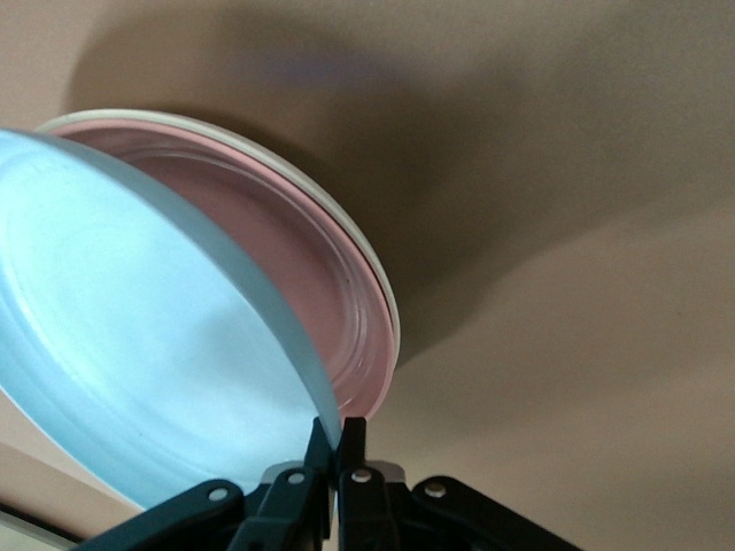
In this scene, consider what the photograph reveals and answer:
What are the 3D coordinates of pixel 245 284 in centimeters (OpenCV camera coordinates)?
(-3.4, 0.2, 12.2)

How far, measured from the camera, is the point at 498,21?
0.141 meters

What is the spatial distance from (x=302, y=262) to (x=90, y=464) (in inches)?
5.57

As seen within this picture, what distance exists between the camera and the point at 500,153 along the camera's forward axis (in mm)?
167

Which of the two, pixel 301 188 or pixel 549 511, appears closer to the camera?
pixel 301 188

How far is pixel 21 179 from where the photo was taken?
0.454ft

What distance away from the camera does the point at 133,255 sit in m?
0.153

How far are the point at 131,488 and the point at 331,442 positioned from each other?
0.427 feet

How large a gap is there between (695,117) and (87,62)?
231 millimetres

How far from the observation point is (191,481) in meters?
0.206

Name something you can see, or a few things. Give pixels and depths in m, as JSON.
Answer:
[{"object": "blue plate", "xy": [128, 367], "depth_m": 0.192}, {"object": "beige plate", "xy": [238, 140], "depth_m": 0.162}, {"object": "pink plate", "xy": [311, 287], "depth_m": 0.201}]

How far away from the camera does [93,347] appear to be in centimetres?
18.9

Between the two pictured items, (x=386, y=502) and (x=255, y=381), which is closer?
(x=386, y=502)

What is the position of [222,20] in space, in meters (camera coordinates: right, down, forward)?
(-0.054, -0.094, 0.160)

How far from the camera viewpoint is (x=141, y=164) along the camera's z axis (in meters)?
0.180

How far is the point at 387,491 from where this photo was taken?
11.1 centimetres

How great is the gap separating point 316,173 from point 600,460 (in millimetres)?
245

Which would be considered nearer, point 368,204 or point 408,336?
point 368,204
